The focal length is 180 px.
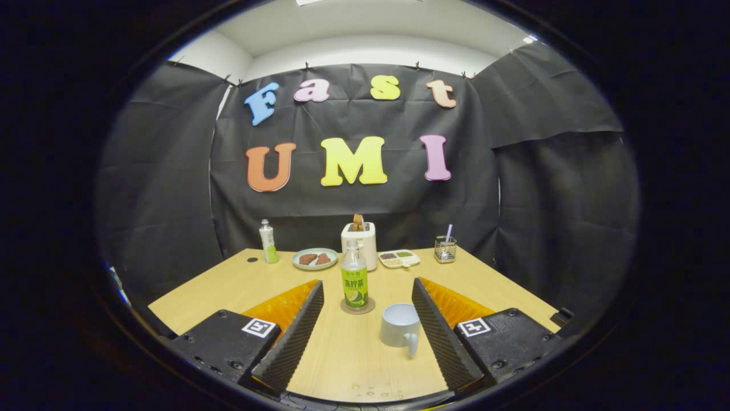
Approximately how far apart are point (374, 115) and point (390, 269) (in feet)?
3.03

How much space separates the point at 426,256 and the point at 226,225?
1084mm

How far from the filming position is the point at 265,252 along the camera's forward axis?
25.87 inches

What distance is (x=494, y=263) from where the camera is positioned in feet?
3.35

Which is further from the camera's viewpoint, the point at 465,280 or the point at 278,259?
the point at 278,259

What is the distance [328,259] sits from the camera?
0.71 meters

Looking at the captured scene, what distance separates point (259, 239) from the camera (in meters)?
0.87

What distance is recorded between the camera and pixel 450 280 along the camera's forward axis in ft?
1.69

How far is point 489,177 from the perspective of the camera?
987mm

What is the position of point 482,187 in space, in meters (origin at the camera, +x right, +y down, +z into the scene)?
(0.708, -0.157, 0.993)

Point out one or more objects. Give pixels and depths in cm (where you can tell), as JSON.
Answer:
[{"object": "round brown coaster", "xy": [369, 308], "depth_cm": 40.4}, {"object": "wooden table", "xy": [228, 285], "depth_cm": 41.8}, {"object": "wire holder", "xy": [445, 249]}, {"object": "small divided tray", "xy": [398, 258], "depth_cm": 71.4}, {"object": "clear bottle", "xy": [354, 277]}, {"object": "pale grey cup", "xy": [400, 326], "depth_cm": 24.3}]

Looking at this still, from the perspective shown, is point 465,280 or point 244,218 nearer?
point 465,280

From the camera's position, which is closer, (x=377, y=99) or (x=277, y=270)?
(x=277, y=270)

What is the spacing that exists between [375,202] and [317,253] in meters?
0.41

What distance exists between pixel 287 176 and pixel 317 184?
0.17 meters

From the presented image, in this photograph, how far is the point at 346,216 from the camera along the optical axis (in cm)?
92.1

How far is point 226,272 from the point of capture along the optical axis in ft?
1.64

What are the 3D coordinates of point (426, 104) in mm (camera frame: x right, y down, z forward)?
(358, -767, 946)
